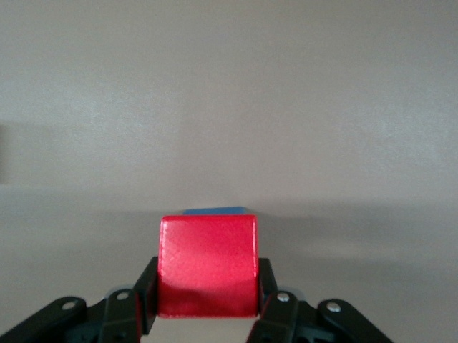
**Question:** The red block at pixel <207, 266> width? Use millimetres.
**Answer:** A gripper closing on the red block at pixel <207, 266> needs an opening of about 49 millimetres.

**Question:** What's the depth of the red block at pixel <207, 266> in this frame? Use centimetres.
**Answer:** Relative to the camera, the red block at pixel <207, 266> sits at a depth of 13.4 centimetres.

